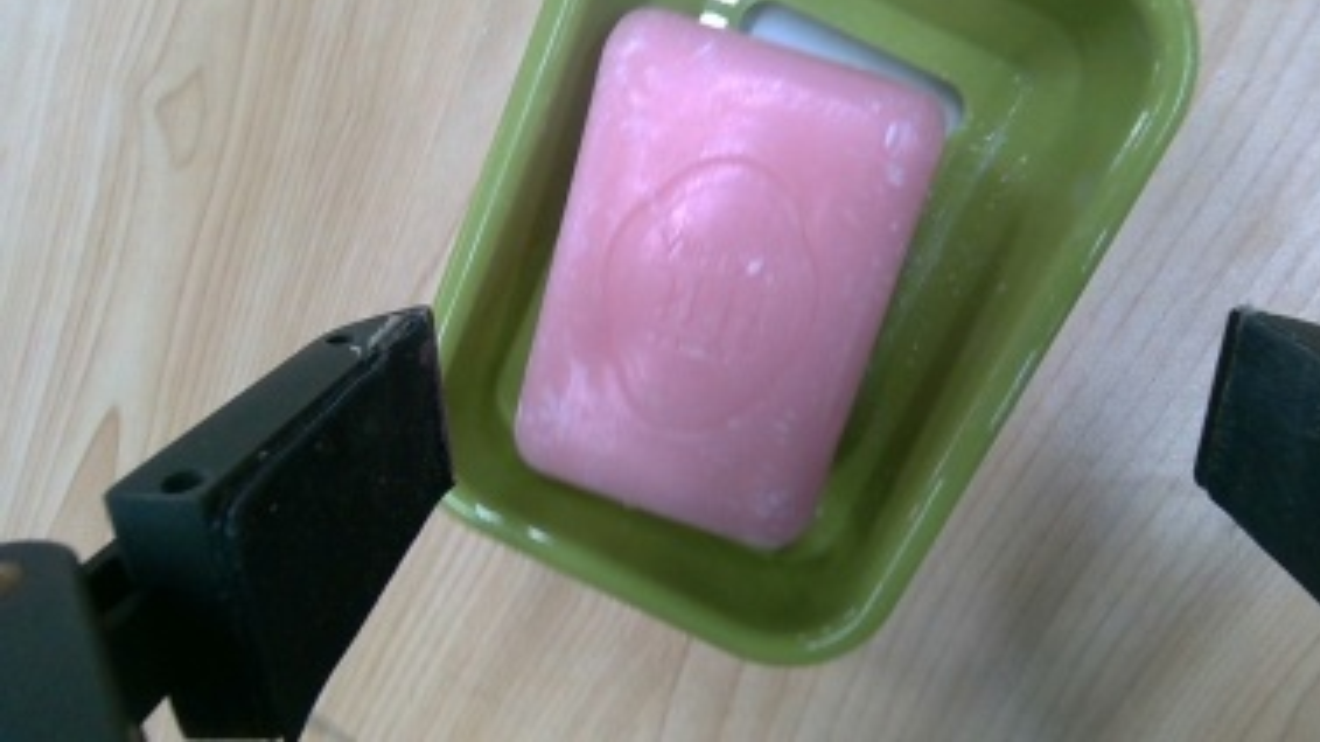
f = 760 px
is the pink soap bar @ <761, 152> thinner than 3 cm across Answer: No.
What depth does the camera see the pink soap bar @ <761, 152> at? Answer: About 10.7 cm.
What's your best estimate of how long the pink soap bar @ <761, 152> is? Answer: About 7.2 cm.
